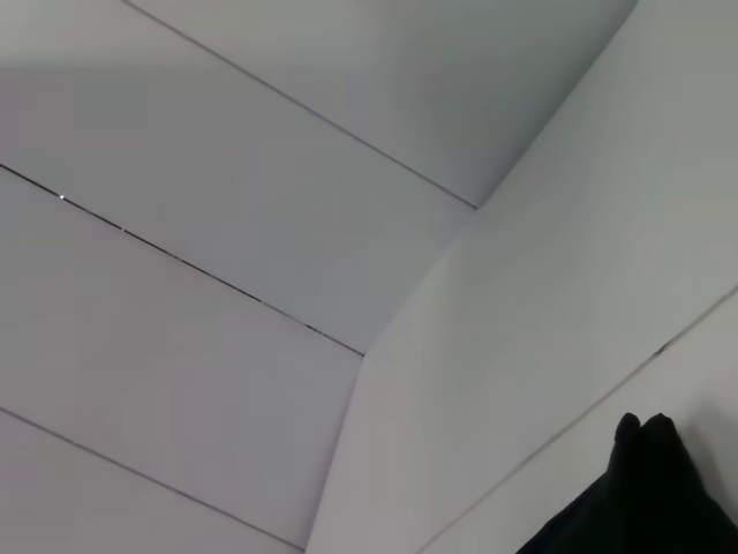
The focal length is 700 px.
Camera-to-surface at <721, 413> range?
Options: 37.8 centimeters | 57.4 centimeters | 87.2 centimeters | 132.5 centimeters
37.8 centimeters
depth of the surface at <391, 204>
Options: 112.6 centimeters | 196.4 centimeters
112.6 centimeters
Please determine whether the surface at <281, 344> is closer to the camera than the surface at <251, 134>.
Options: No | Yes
No
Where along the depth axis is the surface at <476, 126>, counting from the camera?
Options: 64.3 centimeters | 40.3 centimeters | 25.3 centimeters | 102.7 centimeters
102.7 centimeters
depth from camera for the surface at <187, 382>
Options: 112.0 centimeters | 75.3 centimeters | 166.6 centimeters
112.0 centimeters
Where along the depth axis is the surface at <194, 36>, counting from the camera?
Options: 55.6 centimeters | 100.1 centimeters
100.1 centimeters
